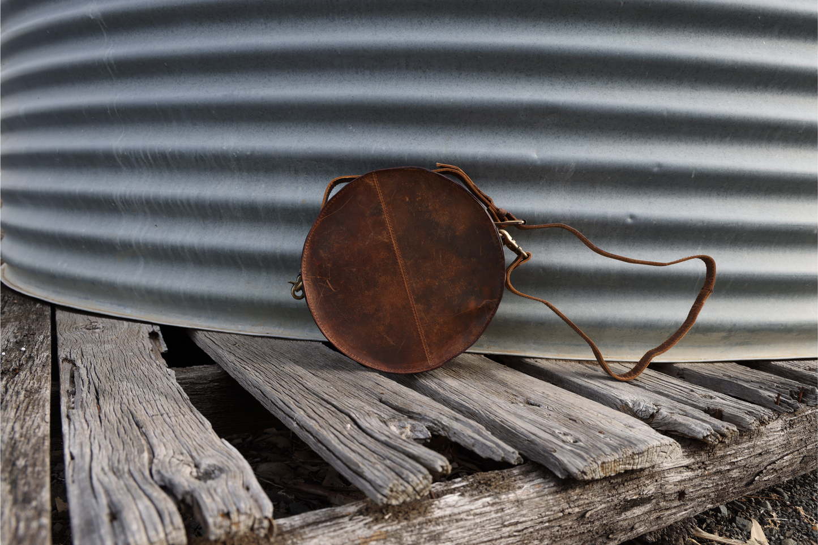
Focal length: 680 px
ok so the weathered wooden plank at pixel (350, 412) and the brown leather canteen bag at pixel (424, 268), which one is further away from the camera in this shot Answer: The brown leather canteen bag.
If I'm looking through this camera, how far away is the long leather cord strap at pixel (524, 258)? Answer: ~31.6 inches.
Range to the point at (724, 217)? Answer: ~34.0 inches.
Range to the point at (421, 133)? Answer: ~33.1 inches.
